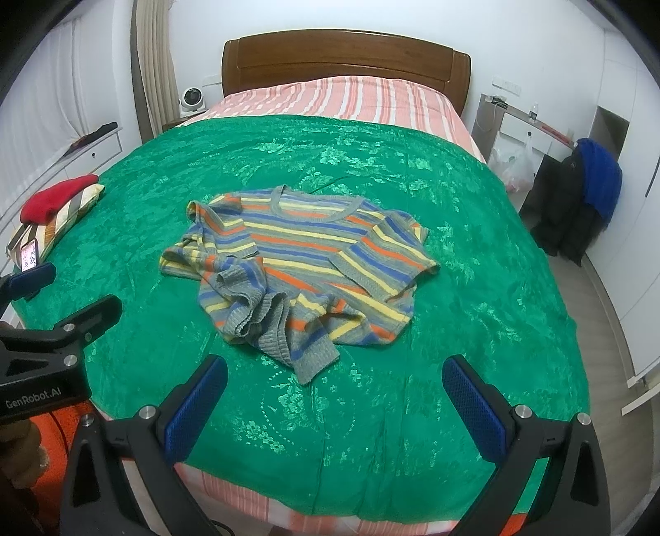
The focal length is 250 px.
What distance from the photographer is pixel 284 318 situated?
0.849 feet

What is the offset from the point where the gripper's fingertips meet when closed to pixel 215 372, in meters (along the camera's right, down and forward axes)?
(-0.050, 0.001, -0.035)

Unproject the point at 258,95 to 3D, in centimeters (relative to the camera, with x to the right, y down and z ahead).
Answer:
(-51.5, -131.3, 136.3)

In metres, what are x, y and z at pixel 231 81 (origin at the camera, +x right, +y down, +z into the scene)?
(-0.799, -1.609, 1.431)

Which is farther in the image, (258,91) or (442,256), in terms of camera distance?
(258,91)

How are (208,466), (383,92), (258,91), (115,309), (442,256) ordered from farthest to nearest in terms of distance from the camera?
(258,91), (383,92), (442,256), (208,466), (115,309)

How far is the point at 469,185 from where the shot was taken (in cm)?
56.7

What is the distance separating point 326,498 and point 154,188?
2.383 ft

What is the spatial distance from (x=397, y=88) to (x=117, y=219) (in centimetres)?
151.9

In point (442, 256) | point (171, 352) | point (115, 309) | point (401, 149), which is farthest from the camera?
point (401, 149)

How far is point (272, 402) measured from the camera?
230mm

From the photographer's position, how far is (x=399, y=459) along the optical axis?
0.648 ft

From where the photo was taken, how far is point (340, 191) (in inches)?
19.88

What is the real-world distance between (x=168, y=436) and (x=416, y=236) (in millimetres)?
410

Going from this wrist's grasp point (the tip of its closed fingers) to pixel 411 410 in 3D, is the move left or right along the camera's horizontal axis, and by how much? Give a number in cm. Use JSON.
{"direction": "right", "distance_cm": 8.2}

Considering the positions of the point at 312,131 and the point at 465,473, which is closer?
the point at 465,473

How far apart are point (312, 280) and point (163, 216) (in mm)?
367

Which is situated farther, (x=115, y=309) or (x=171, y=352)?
(x=171, y=352)

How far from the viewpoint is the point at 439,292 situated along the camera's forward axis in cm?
33.9

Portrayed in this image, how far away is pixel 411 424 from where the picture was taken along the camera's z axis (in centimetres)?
22.1

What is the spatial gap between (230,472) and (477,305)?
14.64 inches

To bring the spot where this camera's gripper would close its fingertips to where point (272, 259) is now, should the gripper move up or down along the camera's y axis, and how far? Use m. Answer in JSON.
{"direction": "up", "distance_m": 0.069}

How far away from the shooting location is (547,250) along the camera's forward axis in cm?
128.0

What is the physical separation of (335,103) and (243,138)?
0.715 meters

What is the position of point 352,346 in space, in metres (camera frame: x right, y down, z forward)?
(0.024, 0.072, 0.277)

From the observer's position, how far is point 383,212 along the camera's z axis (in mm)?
443

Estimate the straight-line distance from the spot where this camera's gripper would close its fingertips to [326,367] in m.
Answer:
0.140
